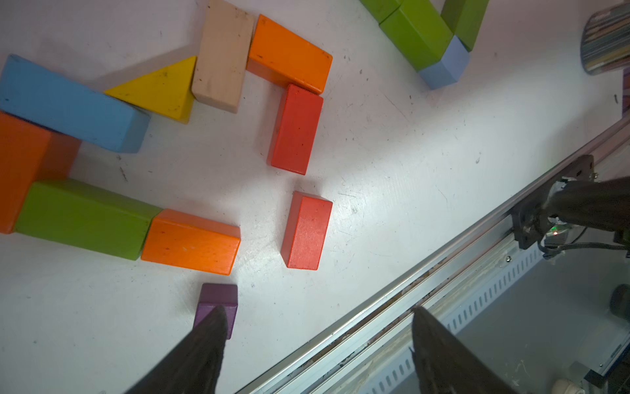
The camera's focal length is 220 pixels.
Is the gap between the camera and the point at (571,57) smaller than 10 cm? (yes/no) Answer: no
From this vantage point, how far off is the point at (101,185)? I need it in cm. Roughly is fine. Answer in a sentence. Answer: Measured from the camera, the point at (101,185) is 16 cm away.
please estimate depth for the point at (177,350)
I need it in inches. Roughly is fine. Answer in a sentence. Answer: Measured from the camera, the point at (177,350) is 3 in away.
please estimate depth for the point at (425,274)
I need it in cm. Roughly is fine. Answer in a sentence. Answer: The point at (425,274) sits 29 cm from the camera.
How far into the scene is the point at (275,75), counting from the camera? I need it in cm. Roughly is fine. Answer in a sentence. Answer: Relative to the camera, the point at (275,75) sits at a depth of 17 cm.
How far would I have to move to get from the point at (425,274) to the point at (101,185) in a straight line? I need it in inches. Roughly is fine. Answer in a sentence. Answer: The distance separating the point at (425,274) and the point at (101,185) is roughly 14 in.
